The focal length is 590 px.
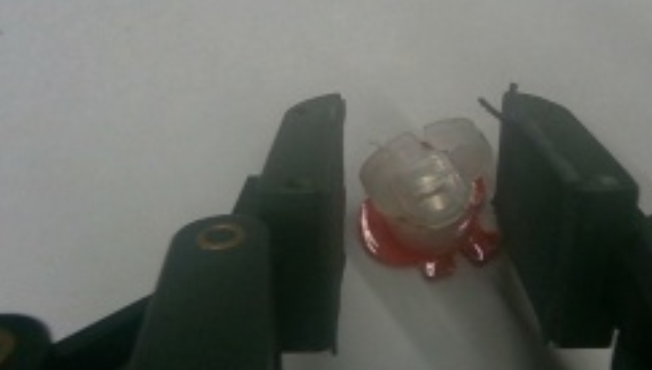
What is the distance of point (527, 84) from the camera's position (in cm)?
11.6

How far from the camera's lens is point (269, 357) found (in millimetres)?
54

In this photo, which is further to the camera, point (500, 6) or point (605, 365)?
point (500, 6)

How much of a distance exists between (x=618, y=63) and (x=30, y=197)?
12.5 centimetres

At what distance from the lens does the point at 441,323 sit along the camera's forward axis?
102 millimetres

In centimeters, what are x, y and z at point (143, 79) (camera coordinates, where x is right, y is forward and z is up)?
(-4.0, 13.4, 2.4)

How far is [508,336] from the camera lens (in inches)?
3.91

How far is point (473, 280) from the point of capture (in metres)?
0.103

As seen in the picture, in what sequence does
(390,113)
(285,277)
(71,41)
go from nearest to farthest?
(285,277) < (390,113) < (71,41)

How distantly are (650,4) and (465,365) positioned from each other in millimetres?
86

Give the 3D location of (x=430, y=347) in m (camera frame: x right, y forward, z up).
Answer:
(0.018, 0.101, -0.028)

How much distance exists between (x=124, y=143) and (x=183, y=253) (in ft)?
0.224

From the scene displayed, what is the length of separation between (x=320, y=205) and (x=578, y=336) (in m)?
0.038

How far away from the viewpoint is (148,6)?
14.1 cm

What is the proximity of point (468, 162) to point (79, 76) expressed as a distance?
0.093 meters

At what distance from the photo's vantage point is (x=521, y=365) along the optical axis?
3.84 inches

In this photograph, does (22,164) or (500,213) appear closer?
(500,213)

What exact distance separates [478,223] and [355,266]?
0.082 feet

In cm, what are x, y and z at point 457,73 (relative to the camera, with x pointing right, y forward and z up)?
(2.8, 12.0, 2.3)

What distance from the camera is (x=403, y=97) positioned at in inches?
4.73

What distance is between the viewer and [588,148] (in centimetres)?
7.6

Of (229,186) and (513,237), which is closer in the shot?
(513,237)

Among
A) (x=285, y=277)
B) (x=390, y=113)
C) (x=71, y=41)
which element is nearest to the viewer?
(x=285, y=277)
